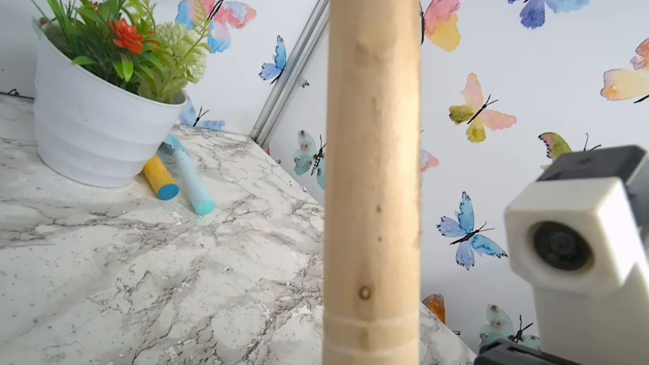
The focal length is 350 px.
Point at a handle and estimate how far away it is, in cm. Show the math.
Position in the image: (370, 197)
Edges: (326, 218), (419, 218)
Apparent size = 419 − 326 = 93 px
Physical size ≈ 1.7 cm
Distance from the camera = focal length × physical size ÷ apparent size = 350 × 1.7 ÷ 93 = 6.4 cm
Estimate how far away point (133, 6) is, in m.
0.317
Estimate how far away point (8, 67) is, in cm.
41.9
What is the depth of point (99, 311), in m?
0.278
